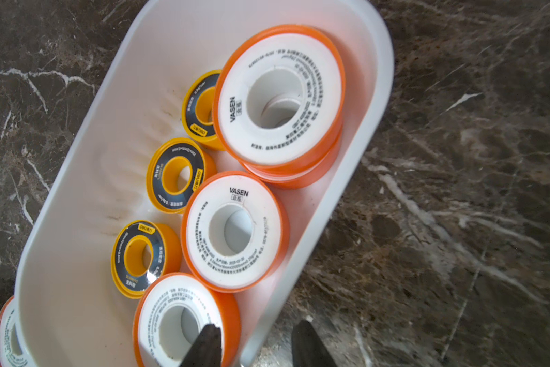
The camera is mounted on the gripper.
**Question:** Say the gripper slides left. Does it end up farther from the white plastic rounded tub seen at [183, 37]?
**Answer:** no

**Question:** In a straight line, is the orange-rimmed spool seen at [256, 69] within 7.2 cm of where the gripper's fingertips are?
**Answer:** no

